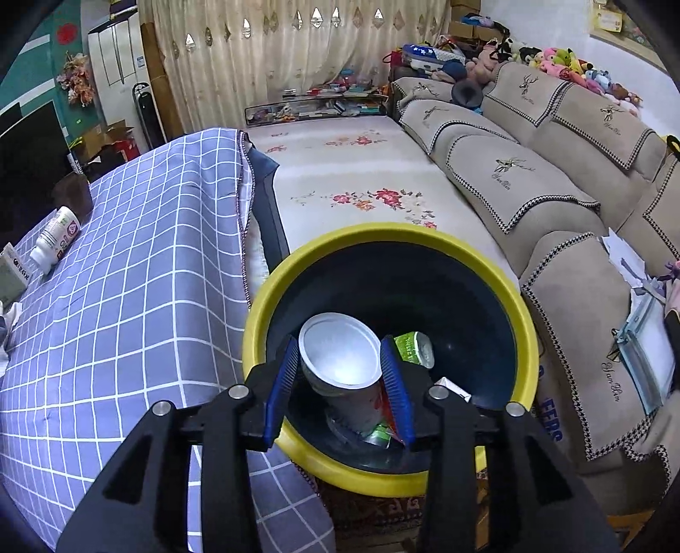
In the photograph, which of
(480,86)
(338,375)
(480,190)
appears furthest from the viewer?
(480,86)

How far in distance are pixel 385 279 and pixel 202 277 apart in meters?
0.184

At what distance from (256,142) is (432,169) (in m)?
1.256

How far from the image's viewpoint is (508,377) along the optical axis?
170 millimetres

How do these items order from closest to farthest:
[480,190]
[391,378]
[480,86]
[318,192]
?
1. [391,378]
2. [480,190]
3. [318,192]
4. [480,86]

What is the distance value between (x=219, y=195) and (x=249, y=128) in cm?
221.6

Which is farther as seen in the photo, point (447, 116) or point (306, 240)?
point (447, 116)

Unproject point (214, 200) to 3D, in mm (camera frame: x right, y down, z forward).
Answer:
(-140, -88, 266)

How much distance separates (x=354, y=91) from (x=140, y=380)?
8.153ft

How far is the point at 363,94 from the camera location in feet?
6.133

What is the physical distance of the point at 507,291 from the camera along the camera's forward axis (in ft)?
0.638

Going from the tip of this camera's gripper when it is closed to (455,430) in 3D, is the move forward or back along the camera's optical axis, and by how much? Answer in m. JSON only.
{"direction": "back", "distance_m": 0.074}

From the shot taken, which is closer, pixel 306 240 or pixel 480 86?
pixel 306 240

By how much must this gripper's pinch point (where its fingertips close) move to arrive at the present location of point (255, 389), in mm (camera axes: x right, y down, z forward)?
(-28, 0, -51)

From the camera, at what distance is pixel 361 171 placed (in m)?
1.265

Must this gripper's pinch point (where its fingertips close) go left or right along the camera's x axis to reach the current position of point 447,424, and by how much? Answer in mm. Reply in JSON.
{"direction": "right", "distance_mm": 29}

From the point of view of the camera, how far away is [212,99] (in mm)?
1912

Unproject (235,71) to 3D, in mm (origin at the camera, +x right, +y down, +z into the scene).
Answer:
(-979, -1978, 1766)

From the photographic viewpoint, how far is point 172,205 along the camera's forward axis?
0.212 metres

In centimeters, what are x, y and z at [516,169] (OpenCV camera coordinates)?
(66.4, -40.5, 74.6)

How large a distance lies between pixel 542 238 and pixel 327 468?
2.787ft

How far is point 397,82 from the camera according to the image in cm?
154.7

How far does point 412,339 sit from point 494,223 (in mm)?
796

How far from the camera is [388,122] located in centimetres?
181.6

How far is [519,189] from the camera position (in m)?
0.703

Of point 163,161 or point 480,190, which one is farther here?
point 480,190

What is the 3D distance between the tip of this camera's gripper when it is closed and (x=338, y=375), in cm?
12.1
